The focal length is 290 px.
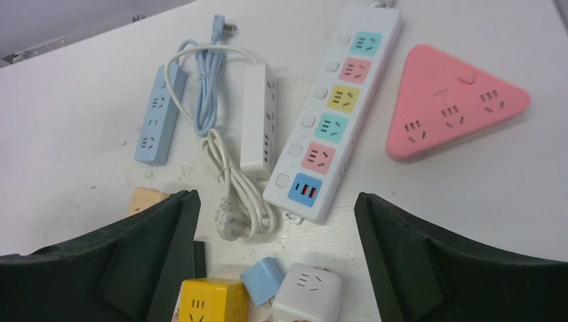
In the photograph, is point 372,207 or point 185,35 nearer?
point 372,207

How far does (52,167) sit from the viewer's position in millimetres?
557

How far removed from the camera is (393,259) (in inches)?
3.97

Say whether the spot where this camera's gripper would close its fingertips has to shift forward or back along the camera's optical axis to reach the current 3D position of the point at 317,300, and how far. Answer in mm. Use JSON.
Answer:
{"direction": "forward", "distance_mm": 123}

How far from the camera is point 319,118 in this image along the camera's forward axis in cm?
37.2

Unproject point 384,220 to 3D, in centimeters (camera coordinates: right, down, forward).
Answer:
(3.9, 2.3, 10.9)

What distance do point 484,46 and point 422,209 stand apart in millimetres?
223

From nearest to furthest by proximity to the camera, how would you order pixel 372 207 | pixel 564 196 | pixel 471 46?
pixel 372 207 < pixel 564 196 < pixel 471 46

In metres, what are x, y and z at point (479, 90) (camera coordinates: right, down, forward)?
(0.215, -0.076, 0.312)

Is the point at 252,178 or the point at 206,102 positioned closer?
the point at 252,178

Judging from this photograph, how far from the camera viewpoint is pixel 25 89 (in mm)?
668

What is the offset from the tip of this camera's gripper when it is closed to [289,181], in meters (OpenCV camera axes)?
(0.013, 0.007, 0.209)

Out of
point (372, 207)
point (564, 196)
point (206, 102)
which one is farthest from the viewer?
point (206, 102)

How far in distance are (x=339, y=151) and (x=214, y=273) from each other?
0.23 metres

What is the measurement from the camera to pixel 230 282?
336mm

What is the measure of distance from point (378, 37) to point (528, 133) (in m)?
0.21

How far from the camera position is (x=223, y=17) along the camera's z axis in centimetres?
48.9

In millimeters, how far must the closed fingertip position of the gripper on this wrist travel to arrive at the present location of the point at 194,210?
42

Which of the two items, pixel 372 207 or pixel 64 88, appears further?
pixel 64 88

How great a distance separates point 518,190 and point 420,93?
0.15 meters

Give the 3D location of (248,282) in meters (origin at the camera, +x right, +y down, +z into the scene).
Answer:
(-0.040, 0.144, 0.341)

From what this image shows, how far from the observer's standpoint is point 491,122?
30.6cm

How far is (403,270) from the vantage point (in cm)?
9.3

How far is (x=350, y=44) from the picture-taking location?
39.1 centimetres

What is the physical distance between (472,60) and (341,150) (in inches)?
8.00

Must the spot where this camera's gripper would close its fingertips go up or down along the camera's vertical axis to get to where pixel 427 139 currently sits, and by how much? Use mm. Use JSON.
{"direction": "up", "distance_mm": 42}

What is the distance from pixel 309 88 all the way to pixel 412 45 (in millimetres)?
151
